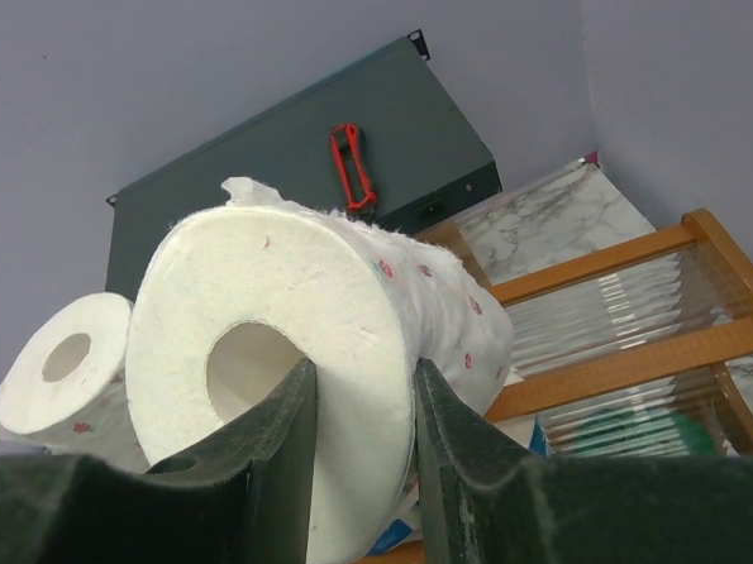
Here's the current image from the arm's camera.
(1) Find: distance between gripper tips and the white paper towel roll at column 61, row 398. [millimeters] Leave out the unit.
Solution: 255
